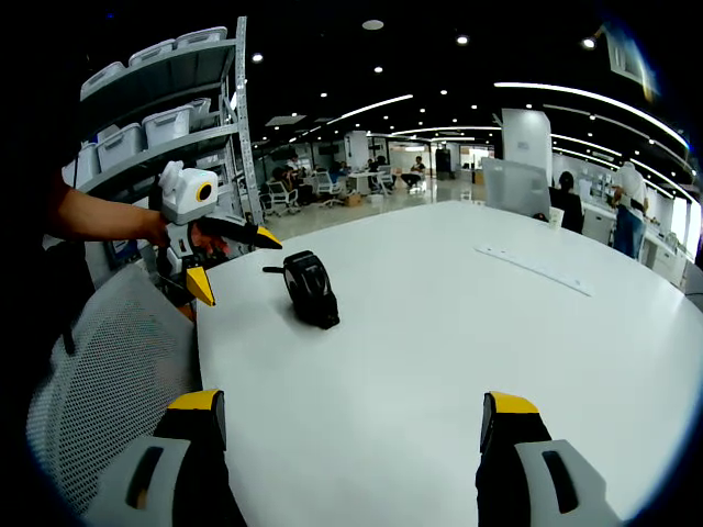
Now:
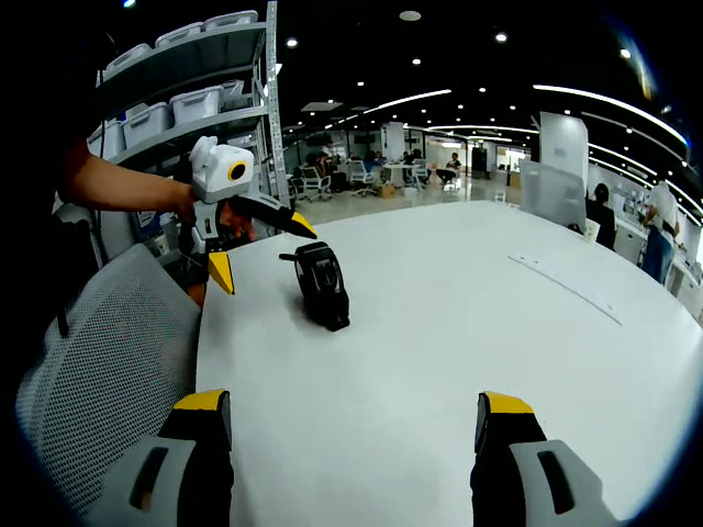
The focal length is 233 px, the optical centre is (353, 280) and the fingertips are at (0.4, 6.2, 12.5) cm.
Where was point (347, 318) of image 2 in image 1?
[337, 316]
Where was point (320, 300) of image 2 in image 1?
[311, 302]
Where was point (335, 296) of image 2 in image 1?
[324, 298]
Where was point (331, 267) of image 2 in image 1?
[319, 271]
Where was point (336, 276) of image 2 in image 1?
[324, 279]
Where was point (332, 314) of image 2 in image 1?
[323, 314]
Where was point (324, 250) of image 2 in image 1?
[311, 258]
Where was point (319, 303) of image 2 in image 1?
[310, 305]
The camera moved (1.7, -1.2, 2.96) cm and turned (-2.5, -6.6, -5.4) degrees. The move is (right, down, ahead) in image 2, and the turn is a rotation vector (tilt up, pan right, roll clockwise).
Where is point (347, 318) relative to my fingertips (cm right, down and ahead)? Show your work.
Same point in image 1: (337, 316)
Lens distortion: small
Corrected for the turn = (337, 316) rotated by (2.5, 6.6, 5.4) degrees = (361, 305)
Disparity in x = 361 - 347 = 14 px
Pixels from centre = 361 - 353 = 8 px
Depth = (focal length * move right - pixels from centre * move ahead) / disparity = (233 * 1.7 - 8 * 2.96) / 14 = (396.1 - 23.68) / 14 = 372.42 / 14 = 26.6 cm
Right of the camera = (x - centre x) * depth / focal length = (347 - 353) * 26.6 / 233 = -0.7 cm
Down from the camera = (y - centre y) * depth / focal length = (318 - 280) * 26.6 / 233 = 4.3 cm
Offset = (right, down, depth) - fingertips = (-0.7, 4.3, 26.6) - (0.4, 6.2, 12.5) = (-1.1, -1.9, 14.1) cm
Is that point where the fingertips would close? no
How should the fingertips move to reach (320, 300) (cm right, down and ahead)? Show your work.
Same point in image 1: (311, 302)
Lens distortion: small
Corrected for the turn = (311, 302) rotated by (2.5, 6.6, 5.4) degrees = (337, 289)
Disparity in x = 337 - 320 = 17 px
Pixels from centre = 337 - 353 = -16 px
Depth = (focal length * move right - pixels from centre * move ahead) / disparity = (233 * 1.7 - (-16) * 2.96) / 17 = (396.1 - (-47.36)) / 17 = 443.46 / 17 = 26.1 cm
Right of the camera = (x - centre x) * depth / focal length = (320 - 353) * 26.1 / 233 = -3.7 cm
Down from the camera = (y - centre y) * depth / focal length = (300 - 280) * 26.1 / 233 = 2.2 cm
Offset = (right, down, depth) - fingertips = (-3.7, 2.2, 26.1) - (0.4, 6.2, 12.5) = (-4.1, -4.0, 13.6) cm
Is that point where the fingertips would close? no
